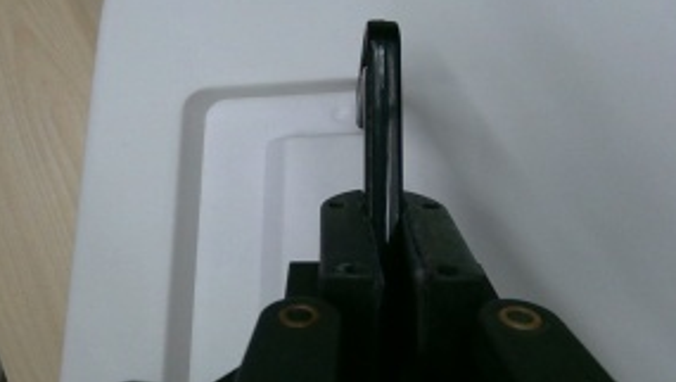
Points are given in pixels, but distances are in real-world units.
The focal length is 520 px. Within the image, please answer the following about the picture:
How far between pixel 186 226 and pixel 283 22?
0.207 ft

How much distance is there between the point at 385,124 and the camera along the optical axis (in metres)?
0.09

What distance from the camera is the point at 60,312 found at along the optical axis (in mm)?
228

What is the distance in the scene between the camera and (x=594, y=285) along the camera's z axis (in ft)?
0.36

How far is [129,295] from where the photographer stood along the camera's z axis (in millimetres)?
132

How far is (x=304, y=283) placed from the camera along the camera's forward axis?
3.36 inches

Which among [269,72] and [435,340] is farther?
[269,72]

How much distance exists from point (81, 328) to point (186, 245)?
0.112 feet

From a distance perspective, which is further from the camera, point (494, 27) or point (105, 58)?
point (105, 58)

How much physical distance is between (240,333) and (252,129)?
0.181 ft

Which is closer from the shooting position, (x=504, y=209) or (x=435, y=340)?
(x=435, y=340)

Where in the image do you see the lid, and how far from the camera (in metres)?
(560,112), 0.126 metres

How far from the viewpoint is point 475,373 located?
0.07 metres

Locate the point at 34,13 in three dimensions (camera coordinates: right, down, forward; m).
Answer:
(-0.160, -0.094, 0.268)

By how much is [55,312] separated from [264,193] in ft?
0.50

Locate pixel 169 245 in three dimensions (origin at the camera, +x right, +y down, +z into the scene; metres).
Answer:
(-0.044, 0.014, 0.134)

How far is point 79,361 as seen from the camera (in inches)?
5.06

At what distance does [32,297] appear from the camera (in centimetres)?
23.1
